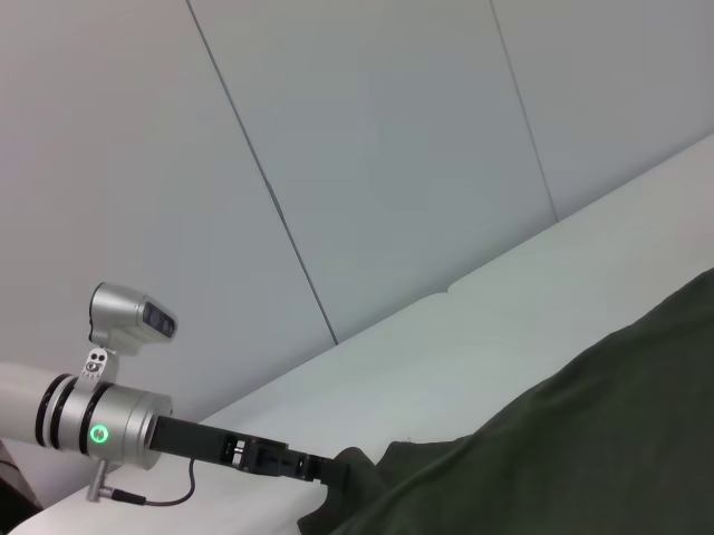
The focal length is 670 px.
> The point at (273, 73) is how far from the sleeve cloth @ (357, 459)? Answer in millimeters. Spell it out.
Four hundred eighty-seven millimetres.
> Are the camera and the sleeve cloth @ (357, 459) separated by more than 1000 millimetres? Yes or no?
No.
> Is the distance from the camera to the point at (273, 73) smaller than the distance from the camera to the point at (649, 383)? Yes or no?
No.
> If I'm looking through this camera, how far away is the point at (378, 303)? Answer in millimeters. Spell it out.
Nine hundred twenty-seven millimetres.
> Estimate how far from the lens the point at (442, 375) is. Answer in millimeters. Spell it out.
Seven hundred one millimetres.
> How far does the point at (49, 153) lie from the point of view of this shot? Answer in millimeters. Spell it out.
Seven hundred forty-five millimetres.
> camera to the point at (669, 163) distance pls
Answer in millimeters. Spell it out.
One thousand forty millimetres.
